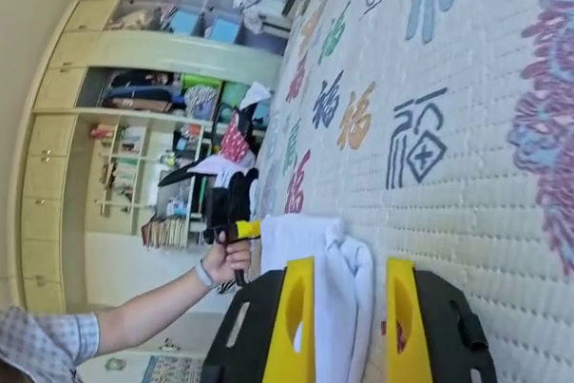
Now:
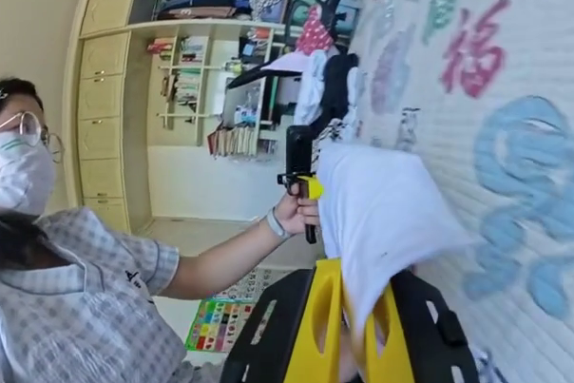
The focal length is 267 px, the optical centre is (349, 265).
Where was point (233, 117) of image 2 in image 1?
[165, 209]
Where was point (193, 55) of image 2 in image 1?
[131, 145]
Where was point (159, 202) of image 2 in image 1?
[94, 289]
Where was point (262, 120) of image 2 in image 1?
[192, 213]
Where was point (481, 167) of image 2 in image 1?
hidden
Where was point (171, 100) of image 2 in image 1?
[109, 188]
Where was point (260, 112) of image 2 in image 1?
[191, 206]
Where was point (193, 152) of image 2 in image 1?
[127, 241]
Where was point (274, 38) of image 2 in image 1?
[204, 135]
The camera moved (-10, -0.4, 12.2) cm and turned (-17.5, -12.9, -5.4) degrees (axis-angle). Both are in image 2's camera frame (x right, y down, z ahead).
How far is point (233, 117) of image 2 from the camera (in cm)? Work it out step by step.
Match in image 1: (165, 209)
Lens distortion: too large to triangulate
Estimated depth ≈ 208.8 cm
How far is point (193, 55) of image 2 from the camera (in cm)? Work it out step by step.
Match in image 1: (131, 145)
Lens distortion: too large to triangulate
Estimated depth ≈ 172.5 cm
